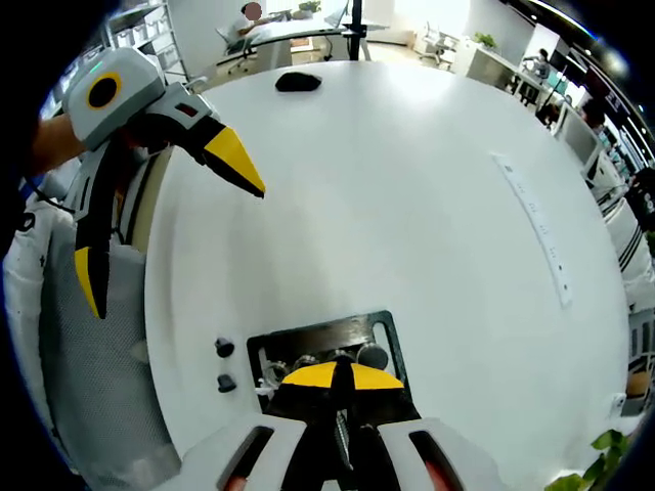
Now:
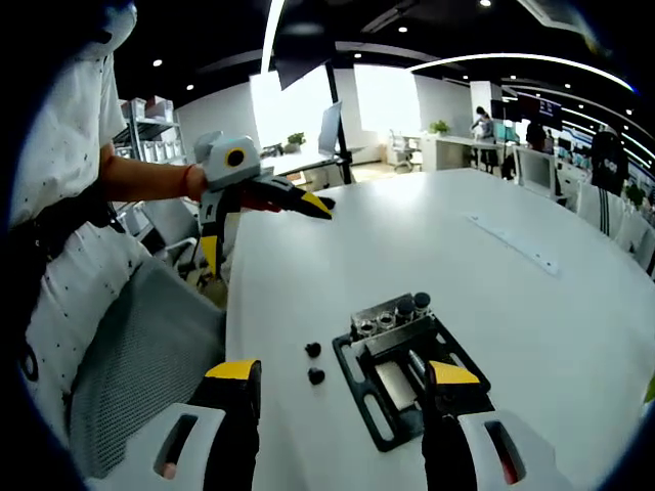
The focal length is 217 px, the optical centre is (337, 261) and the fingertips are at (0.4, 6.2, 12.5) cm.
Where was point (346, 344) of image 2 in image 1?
[264, 347]
